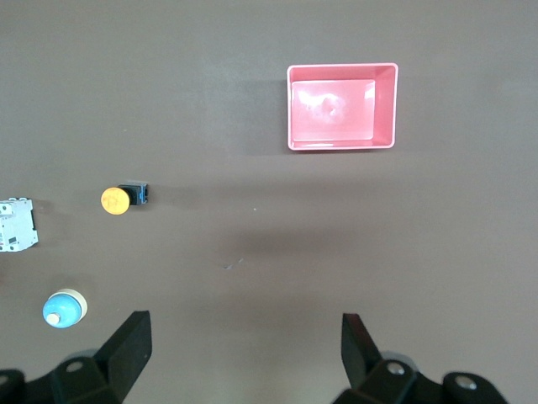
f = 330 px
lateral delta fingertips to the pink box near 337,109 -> right by 11.6cm
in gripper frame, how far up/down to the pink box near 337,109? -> up by 16.3cm
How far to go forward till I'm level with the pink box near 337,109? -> roughly 35.3cm
